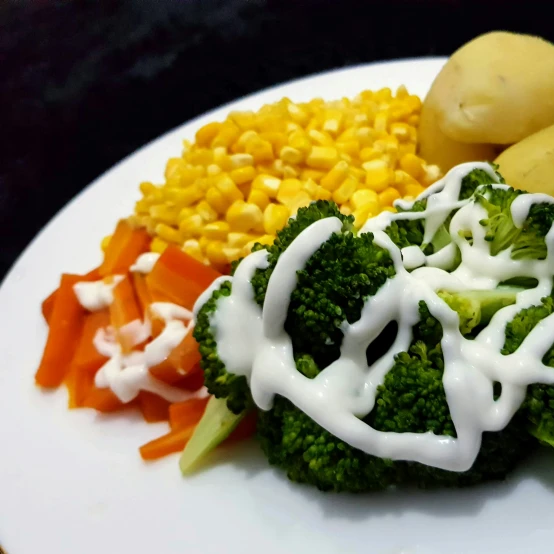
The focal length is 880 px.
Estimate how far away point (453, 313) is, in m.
0.242
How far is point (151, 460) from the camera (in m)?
0.276
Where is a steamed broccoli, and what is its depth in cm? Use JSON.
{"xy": [422, 361], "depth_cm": 24.4}
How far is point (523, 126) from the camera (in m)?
0.323
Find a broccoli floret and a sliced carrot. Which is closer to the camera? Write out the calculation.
Broccoli floret: at (389, 414), depth ≈ 24.2 cm
Sliced carrot: at (61, 334), depth ≈ 31.5 cm
Comparison: 24.2 < 31.5
Closer to the camera: broccoli floret
